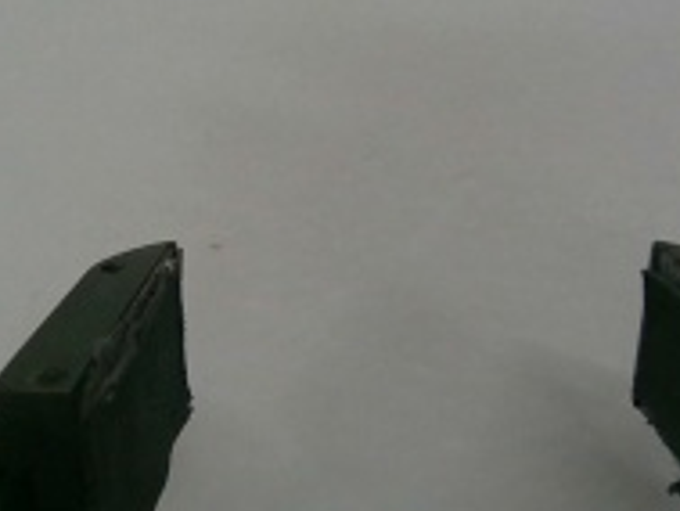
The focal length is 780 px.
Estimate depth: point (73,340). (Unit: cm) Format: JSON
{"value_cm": 7.3}

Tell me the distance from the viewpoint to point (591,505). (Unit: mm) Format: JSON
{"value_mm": 114}

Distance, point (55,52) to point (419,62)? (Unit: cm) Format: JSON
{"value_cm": 7.7}

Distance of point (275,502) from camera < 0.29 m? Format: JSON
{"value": true}

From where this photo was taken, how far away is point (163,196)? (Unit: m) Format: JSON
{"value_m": 0.146}

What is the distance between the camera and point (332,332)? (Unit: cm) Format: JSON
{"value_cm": 13.0}

